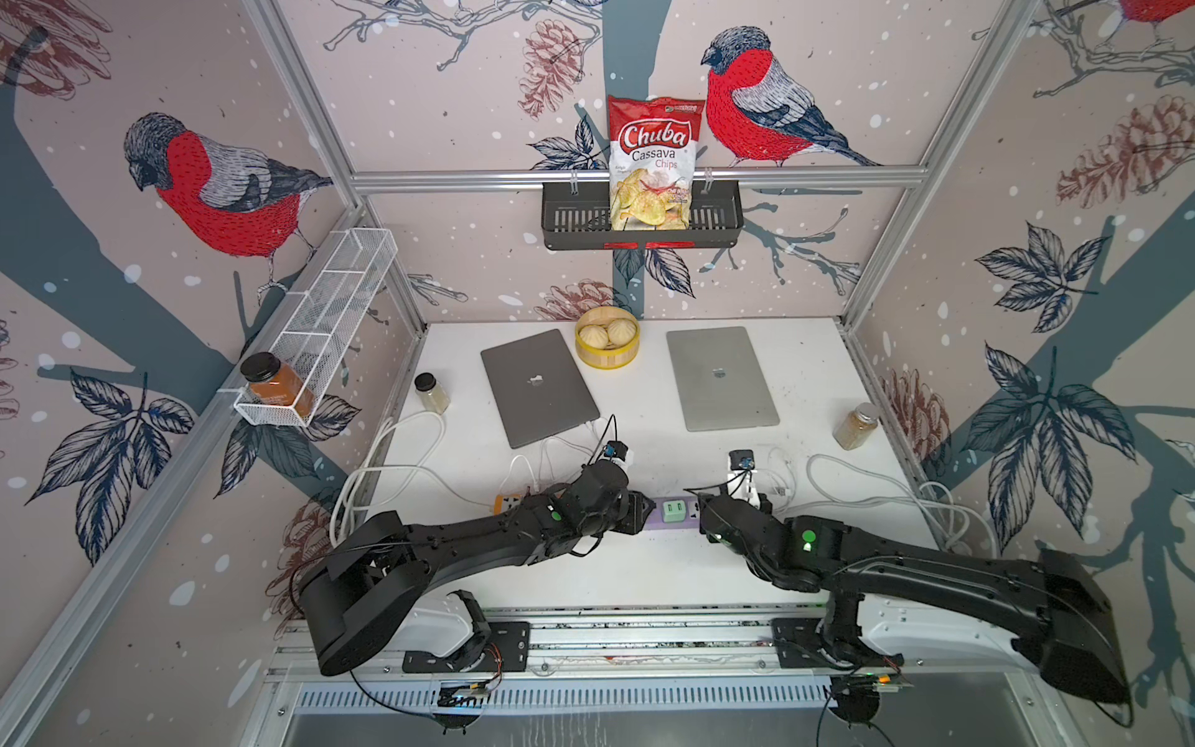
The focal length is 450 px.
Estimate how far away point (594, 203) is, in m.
0.953
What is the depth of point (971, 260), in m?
0.850
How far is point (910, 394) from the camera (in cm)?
103.8
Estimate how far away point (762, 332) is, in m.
1.209
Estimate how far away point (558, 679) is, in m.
0.719
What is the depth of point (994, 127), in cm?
86.2
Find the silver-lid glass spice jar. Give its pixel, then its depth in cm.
(856, 427), 92.7 cm
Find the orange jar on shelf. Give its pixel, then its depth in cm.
(292, 378), 64.7 cm
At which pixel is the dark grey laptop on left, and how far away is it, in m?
(539, 392), 1.080 m
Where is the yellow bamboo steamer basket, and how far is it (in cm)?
(607, 337), 113.1 cm
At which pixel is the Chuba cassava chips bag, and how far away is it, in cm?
(652, 141), 86.6 cm
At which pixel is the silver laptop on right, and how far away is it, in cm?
(720, 380), 109.1 cm
